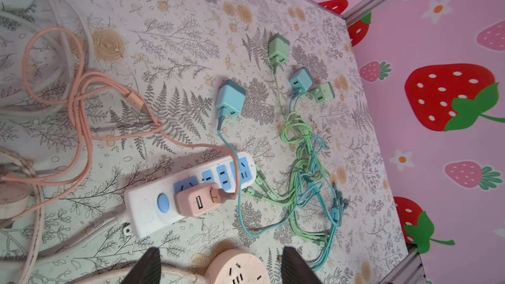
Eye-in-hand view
Q: If a zoomed-in crop is centered on the white power strip and I want it on the blue plug instead, which way do I slide the crop, right or left?
A: right
Q: To grab the white power strip, should the operator jog the gripper to the right or left, as seen in the camera image?
A: left
Q: Measuring in pixels up from the bottom edge of the photo, is the blue plug at a greater height than the white power strip?
A: yes
Q: Cropping away the lower part of the picture bit by bit, which of the blue plug or the white power strip is the last to remain?
A: the blue plug
